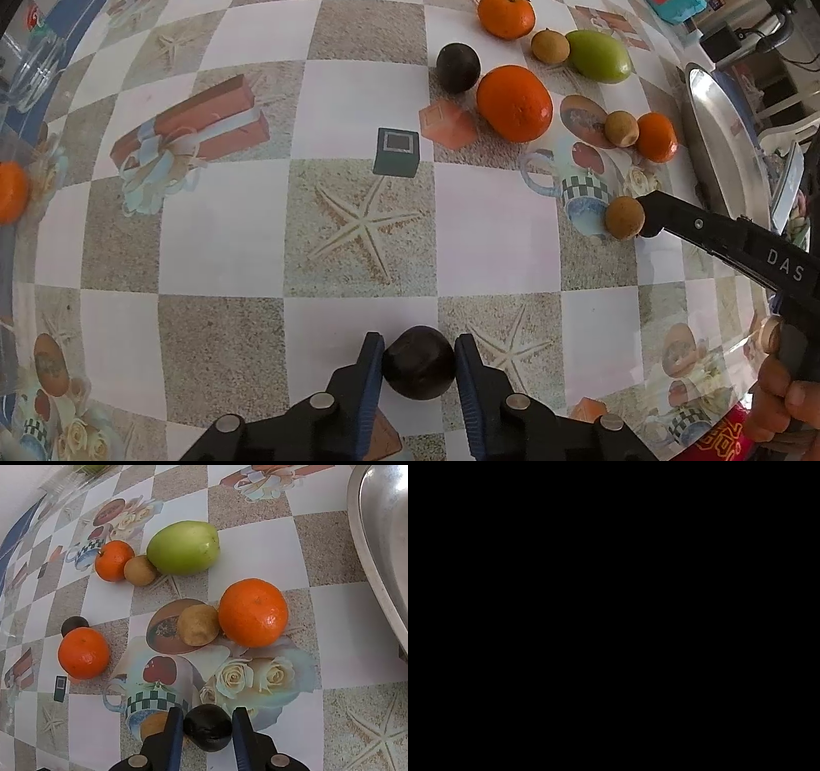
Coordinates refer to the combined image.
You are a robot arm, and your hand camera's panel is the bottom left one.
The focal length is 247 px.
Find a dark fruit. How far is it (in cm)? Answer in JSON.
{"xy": [208, 727], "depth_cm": 11.9}
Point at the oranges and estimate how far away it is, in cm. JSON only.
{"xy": [252, 611], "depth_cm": 11.6}
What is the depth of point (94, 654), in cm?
16.2
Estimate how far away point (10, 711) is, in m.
0.25
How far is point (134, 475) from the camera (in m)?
0.25
